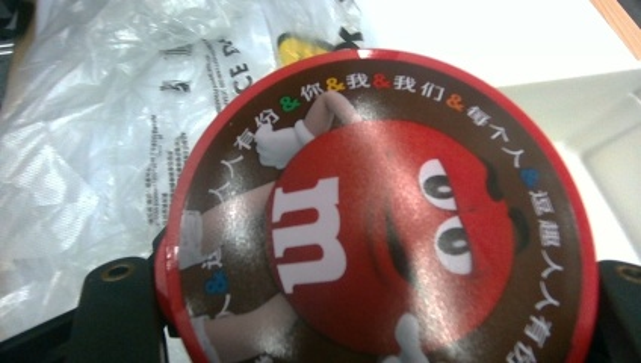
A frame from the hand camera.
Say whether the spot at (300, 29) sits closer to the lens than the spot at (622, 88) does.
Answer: nope
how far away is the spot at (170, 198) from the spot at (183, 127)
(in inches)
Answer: Estimated: 2.1 in.
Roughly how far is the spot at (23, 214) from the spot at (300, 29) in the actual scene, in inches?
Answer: Just about 8.2 in.
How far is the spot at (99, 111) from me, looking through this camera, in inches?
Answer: 7.9 in.
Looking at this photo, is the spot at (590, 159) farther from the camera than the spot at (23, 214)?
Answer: yep
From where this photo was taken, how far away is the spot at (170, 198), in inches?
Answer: It's 8.4 in away.
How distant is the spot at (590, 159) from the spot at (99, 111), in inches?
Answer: Roughly 13.4 in.
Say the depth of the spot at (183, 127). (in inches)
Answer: 9.2 in from the camera.
